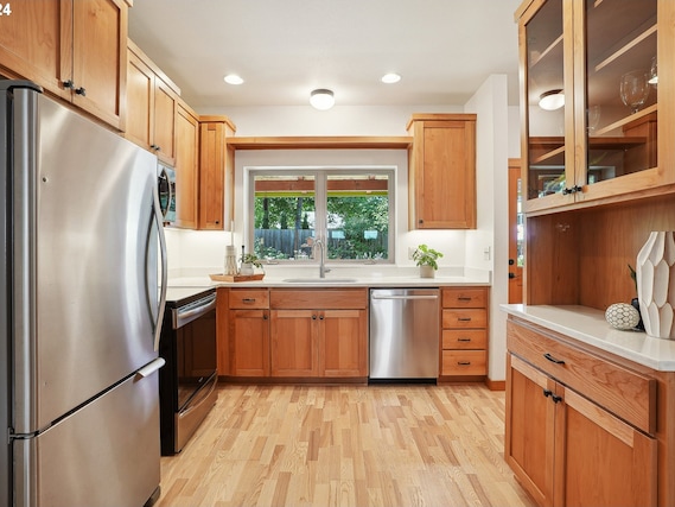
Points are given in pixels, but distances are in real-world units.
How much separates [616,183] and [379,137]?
8.69ft

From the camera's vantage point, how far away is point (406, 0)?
2.31m

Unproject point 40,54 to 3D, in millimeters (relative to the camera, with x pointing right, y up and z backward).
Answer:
(-1076, 724, -1425)

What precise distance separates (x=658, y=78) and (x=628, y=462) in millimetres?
1143

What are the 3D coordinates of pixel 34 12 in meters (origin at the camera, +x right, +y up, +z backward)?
(-1.07, 0.86, -1.39)

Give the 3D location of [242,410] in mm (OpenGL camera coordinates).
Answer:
(-700, -1153, -2896)

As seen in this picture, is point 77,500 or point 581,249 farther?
point 581,249

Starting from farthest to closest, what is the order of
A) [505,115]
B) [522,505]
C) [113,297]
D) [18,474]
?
[505,115], [522,505], [113,297], [18,474]

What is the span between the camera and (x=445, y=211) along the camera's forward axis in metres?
3.63

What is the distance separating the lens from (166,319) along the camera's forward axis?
222 centimetres

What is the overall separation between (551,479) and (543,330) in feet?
1.90

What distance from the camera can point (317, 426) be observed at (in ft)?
8.57

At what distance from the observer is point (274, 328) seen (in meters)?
3.38

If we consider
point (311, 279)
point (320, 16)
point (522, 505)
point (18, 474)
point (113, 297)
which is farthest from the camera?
point (311, 279)

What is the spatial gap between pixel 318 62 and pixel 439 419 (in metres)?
2.78

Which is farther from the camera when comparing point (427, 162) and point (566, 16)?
point (427, 162)

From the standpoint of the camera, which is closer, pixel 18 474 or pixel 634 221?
pixel 18 474

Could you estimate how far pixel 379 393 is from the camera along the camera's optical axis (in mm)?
3216

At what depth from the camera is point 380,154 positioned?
400 centimetres

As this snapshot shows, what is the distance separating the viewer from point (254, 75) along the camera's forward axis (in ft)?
10.8

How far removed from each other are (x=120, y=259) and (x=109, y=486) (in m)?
0.84

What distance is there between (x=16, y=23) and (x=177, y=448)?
2.11 meters

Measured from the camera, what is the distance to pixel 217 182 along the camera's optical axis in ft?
11.9
